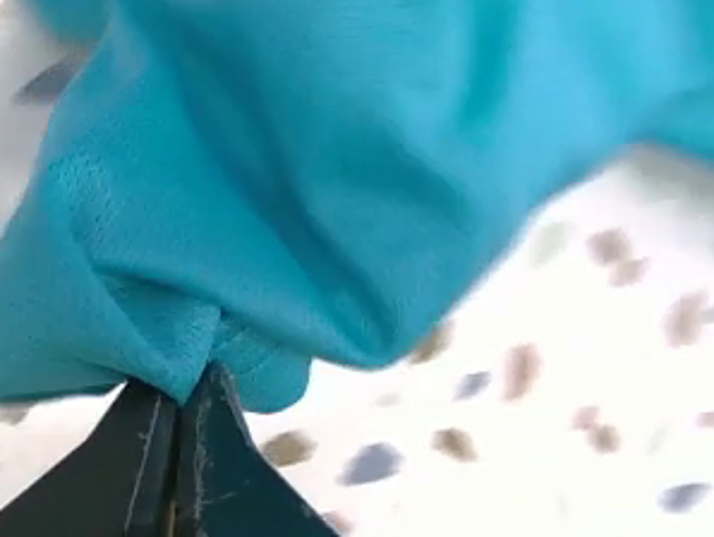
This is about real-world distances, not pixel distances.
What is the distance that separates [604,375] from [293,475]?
0.390 ft

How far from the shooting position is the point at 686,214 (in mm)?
341

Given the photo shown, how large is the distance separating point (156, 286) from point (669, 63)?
187 mm

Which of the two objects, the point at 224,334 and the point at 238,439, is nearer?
the point at 238,439

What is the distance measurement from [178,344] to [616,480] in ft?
0.810

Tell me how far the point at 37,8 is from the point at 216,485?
0.165 m

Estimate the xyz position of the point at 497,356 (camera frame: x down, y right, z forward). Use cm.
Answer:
(2.8, 4.4, 30.9)

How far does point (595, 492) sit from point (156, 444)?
262 millimetres

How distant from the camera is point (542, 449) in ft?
1.063

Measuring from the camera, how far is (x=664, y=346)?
1.131 ft

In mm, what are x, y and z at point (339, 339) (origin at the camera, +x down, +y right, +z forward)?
(12, -3, 155)

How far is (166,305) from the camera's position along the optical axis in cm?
13.8

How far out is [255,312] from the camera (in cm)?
14.4

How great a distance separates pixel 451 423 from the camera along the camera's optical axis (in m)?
0.304

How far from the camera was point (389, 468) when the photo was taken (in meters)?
0.295

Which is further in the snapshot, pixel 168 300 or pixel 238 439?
pixel 168 300

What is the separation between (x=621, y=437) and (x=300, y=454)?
125 millimetres

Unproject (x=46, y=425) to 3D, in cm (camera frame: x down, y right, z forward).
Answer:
(4.1, -8.1, 23.9)

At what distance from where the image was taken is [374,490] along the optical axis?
0.963 feet

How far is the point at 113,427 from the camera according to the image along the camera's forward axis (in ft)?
0.362
